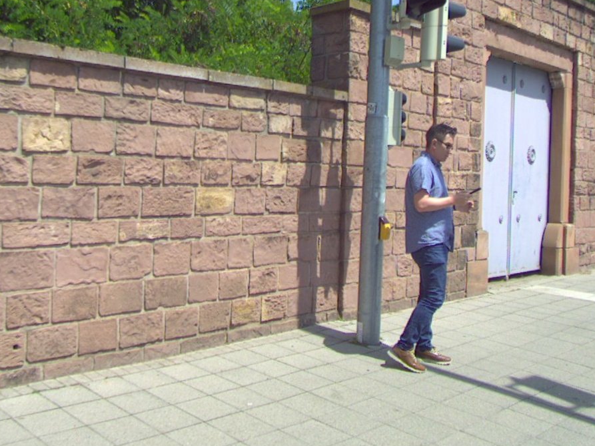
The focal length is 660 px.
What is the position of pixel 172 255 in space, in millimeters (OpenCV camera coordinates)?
(-947, 234, 4921)

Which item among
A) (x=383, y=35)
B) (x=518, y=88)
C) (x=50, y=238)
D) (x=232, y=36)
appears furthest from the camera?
(x=518, y=88)

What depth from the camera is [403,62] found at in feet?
19.1

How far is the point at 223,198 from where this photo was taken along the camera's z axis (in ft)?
17.3

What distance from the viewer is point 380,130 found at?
5.60 meters

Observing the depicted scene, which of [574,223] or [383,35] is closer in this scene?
[383,35]

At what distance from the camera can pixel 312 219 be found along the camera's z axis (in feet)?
20.1

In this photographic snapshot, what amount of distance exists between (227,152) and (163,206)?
0.74 meters

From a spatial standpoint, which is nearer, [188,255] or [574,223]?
[188,255]

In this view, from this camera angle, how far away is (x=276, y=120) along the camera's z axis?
5.64 meters

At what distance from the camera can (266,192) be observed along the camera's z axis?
18.5 ft

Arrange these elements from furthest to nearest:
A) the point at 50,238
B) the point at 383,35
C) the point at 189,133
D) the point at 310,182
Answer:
1. the point at 310,182
2. the point at 383,35
3. the point at 189,133
4. the point at 50,238

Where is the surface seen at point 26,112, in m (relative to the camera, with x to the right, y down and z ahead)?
(-1.71, -0.67, 3.96)

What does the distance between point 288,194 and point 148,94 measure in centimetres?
167

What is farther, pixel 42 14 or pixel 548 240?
pixel 548 240

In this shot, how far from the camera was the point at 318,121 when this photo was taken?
238 inches

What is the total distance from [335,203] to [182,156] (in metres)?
1.88

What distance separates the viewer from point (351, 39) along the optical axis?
20.6ft

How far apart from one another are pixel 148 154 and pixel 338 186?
222 centimetres

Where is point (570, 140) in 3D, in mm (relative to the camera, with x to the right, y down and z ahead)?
(3916, -1171, 10278)

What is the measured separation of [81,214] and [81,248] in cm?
22

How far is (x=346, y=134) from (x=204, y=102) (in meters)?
1.75

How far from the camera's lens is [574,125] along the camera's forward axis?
1032 cm
